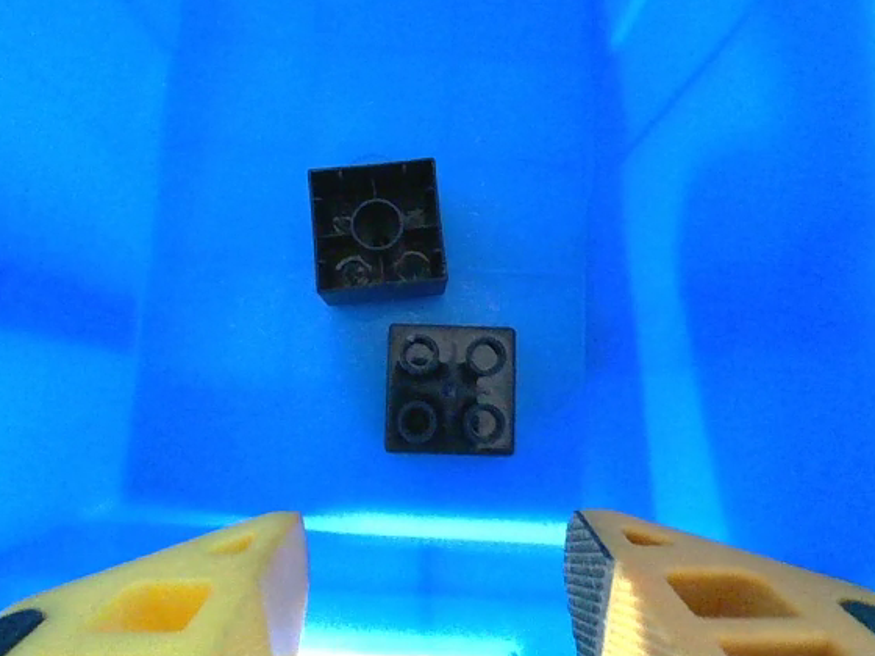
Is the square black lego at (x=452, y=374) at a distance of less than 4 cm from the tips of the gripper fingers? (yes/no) no
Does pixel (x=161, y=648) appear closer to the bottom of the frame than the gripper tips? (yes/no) yes
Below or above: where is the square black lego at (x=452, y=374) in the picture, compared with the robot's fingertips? above
